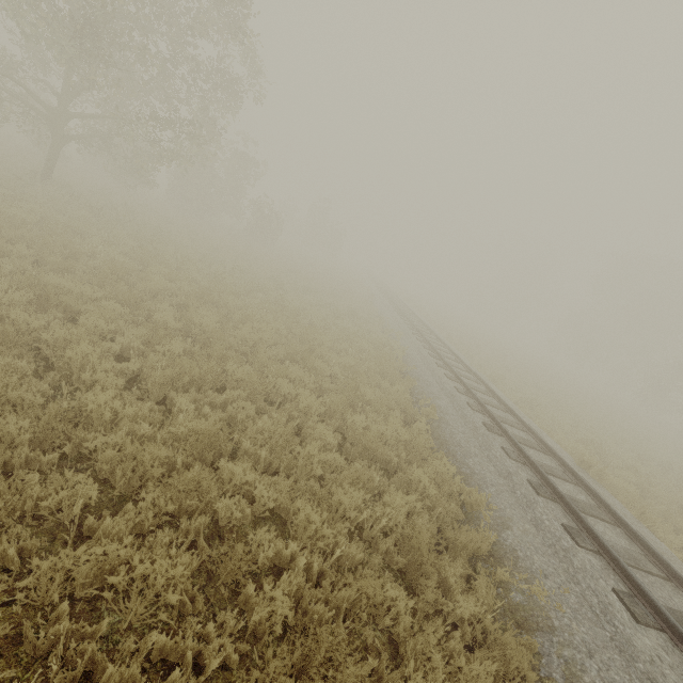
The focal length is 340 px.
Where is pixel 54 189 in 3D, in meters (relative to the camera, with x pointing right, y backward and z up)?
(-11.81, -14.07, 6.27)

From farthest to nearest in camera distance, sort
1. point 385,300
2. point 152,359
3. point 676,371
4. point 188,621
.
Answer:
point 676,371
point 385,300
point 152,359
point 188,621

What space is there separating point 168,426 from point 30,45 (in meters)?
20.8

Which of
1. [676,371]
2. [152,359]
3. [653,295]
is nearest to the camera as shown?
[152,359]

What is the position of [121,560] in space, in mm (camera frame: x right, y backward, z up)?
(-2036, -3154, -2026)

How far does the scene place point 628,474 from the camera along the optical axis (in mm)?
11688

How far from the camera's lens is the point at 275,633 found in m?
3.10

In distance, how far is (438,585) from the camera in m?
4.36

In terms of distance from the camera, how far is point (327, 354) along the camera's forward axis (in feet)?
33.9

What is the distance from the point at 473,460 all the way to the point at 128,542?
670 centimetres

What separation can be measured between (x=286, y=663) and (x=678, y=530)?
1266 cm

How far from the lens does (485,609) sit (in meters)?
4.30

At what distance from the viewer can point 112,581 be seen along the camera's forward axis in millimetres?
2783

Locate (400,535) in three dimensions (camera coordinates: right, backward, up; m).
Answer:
(0.88, -5.07, -2.88)

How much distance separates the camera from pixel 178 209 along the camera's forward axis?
86.1 ft

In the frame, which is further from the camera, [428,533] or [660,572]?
[660,572]

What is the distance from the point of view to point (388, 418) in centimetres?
823

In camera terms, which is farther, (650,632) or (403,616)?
(650,632)

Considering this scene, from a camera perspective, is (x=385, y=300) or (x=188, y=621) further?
(x=385, y=300)

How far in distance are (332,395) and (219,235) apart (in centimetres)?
1998
